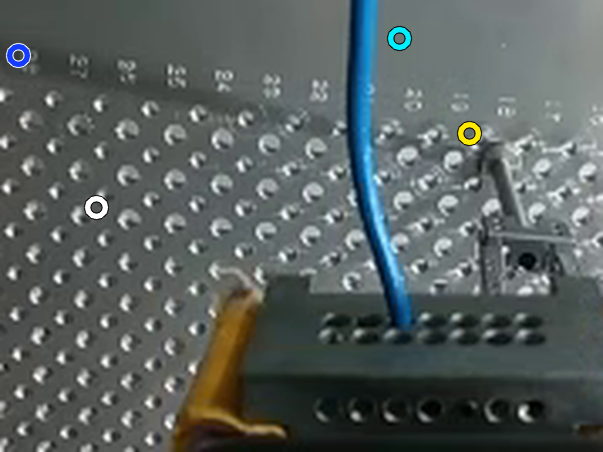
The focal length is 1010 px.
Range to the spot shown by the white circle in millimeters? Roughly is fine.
491 millimetres

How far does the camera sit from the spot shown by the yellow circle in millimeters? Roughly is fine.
459 millimetres

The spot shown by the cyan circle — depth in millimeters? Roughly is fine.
450 millimetres

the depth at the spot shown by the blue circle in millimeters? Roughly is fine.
472 millimetres

